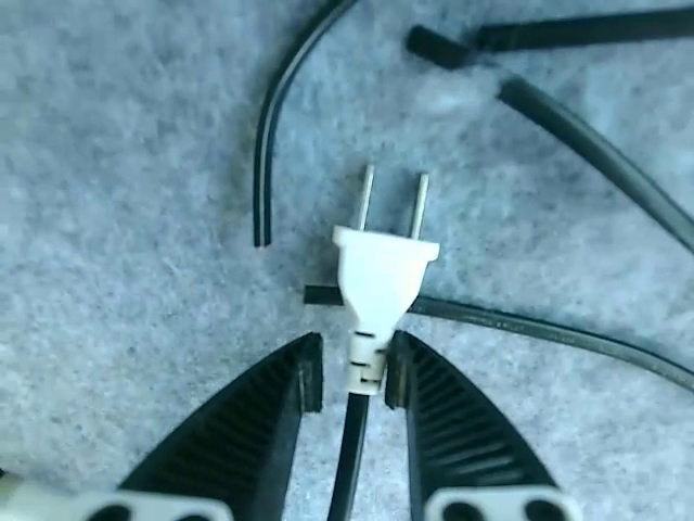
- Which object has the greater depth, the spot at <27, 249> or the spot at <331, 379>?
- the spot at <331, 379>
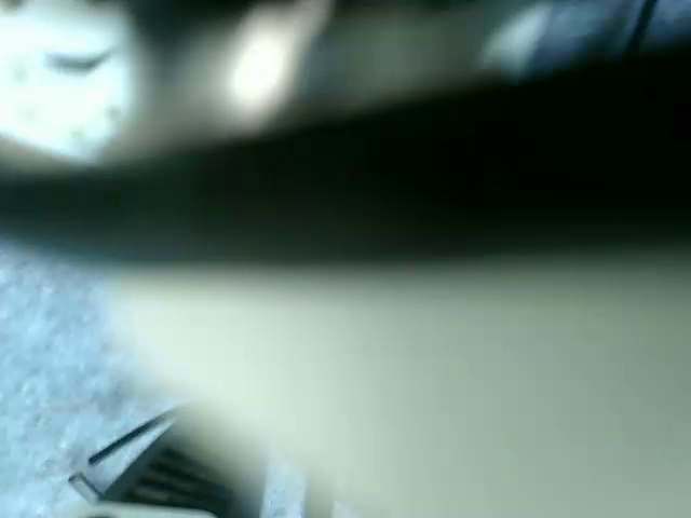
- Which object has the greater depth, the spot at <506, 48> or the spot at <52, 442>?
- the spot at <52, 442>
